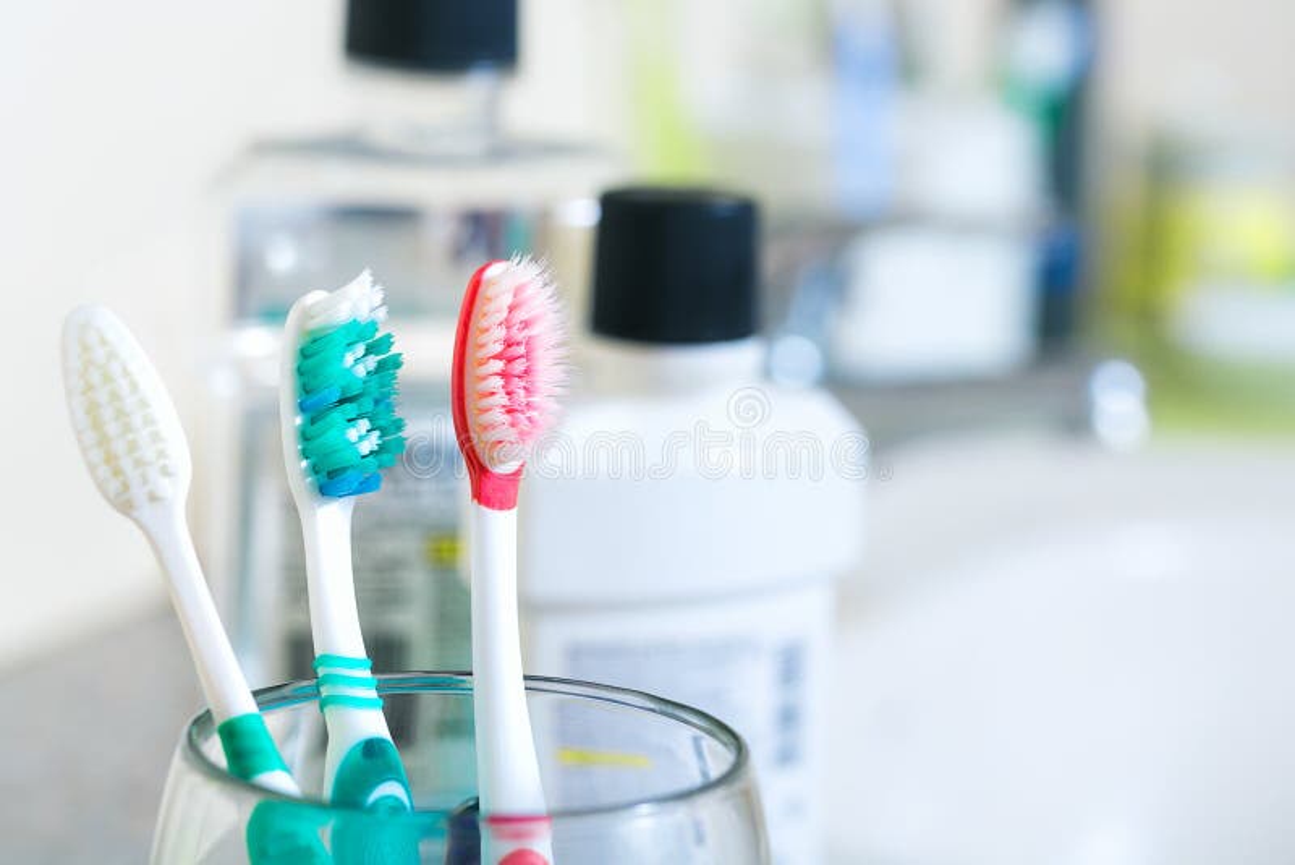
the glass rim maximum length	3 inches
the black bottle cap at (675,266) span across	1 inch
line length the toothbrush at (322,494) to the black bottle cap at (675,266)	6 inches
